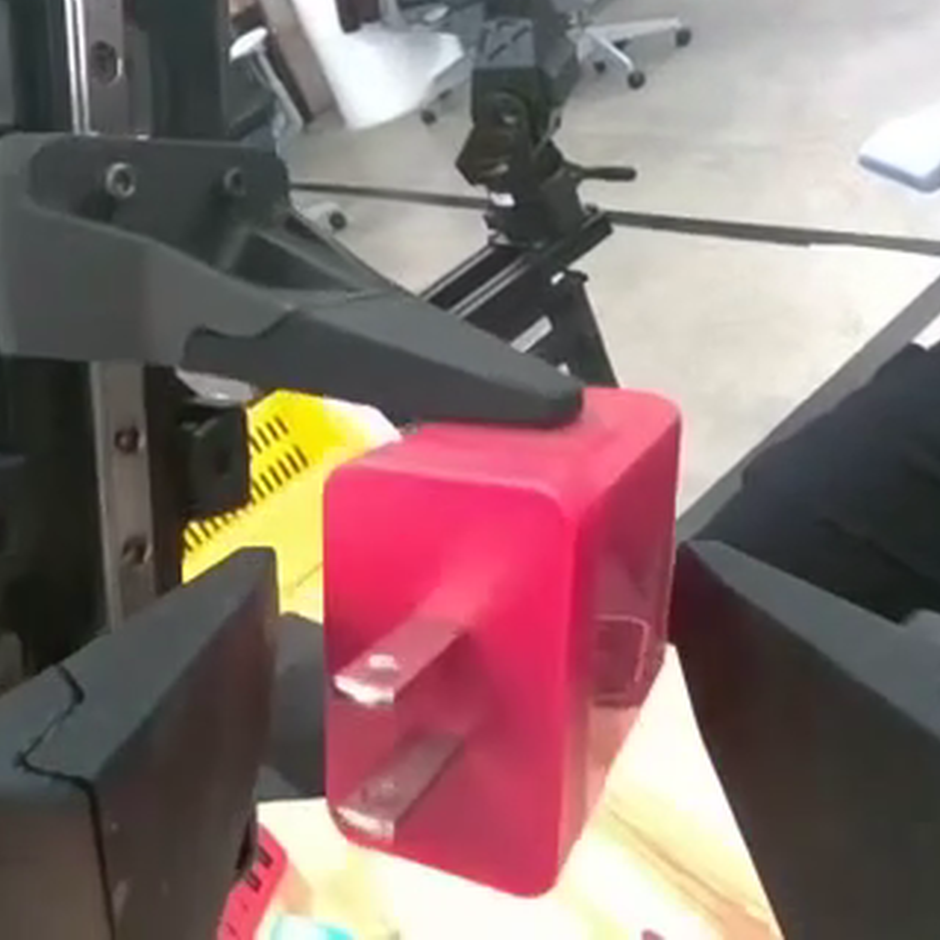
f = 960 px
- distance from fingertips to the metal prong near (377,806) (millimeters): 28
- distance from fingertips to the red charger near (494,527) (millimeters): 19
